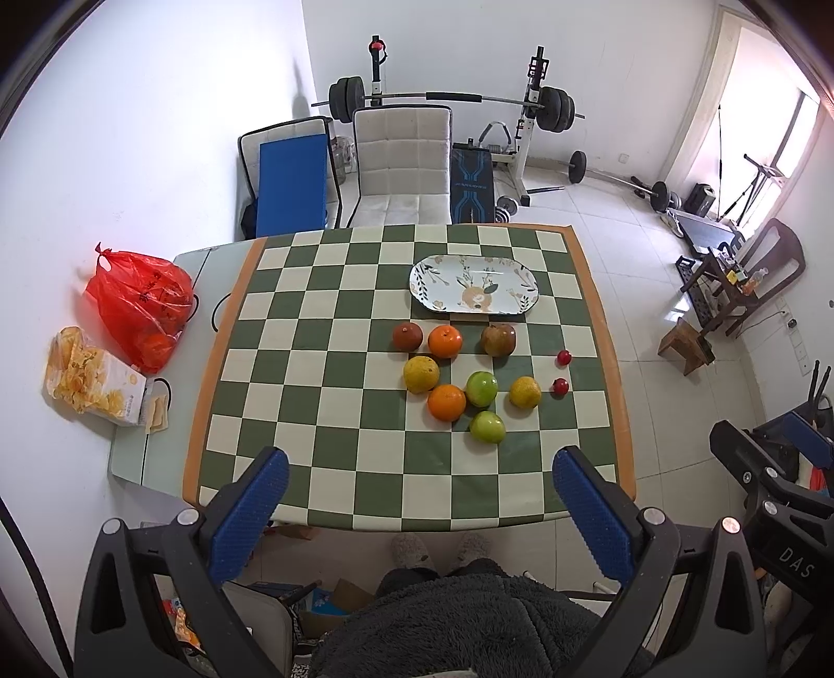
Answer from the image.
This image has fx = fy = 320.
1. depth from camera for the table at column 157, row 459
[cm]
48.7 cm
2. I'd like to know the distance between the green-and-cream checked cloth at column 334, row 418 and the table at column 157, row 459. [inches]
17.1 in
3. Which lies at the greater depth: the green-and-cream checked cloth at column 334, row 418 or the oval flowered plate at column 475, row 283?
The oval flowered plate
